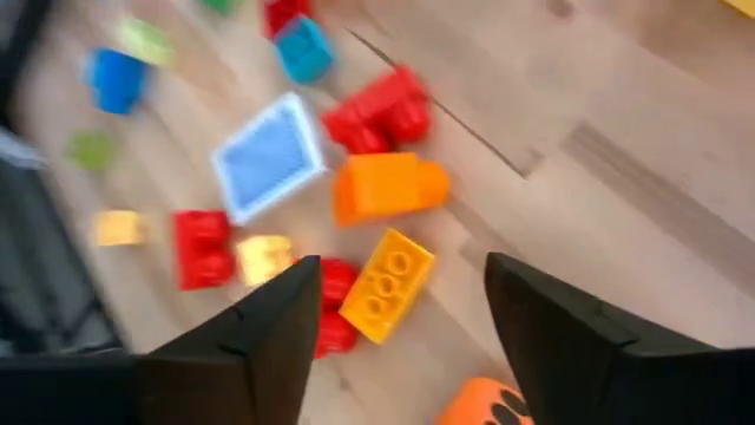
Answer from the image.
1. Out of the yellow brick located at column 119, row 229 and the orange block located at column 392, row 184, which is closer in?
orange block
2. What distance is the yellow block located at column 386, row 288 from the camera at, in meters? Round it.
0.23
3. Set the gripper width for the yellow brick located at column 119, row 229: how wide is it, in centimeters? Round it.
4
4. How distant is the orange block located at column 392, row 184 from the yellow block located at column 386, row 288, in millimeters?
65
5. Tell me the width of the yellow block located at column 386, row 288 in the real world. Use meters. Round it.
0.04
